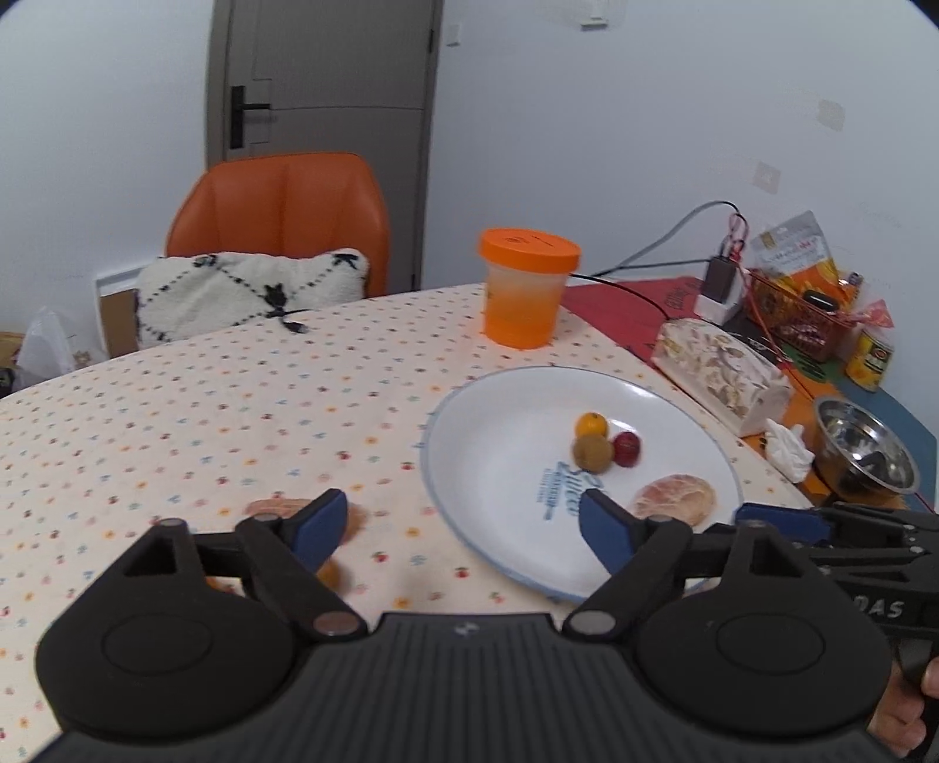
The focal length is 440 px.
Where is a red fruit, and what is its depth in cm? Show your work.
Position in the image: (625, 449)
Endpoints: (626, 429), (626, 467)
Size in pixels = 467 - 429 = 38 px
Physical size ~ 2.7 cm
Distance = focal length * physical size / size in pixels = 440 * 2.7 / 38 = 31.3 cm
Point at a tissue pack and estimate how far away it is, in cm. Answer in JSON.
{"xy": [722, 375], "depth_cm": 35.7}
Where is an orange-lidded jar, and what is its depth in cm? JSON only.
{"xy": [526, 289], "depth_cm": 41.0}
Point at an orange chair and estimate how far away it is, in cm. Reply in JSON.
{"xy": [281, 217], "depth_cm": 80.9}
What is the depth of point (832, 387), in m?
0.478
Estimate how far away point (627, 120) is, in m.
0.853
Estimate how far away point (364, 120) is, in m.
1.414
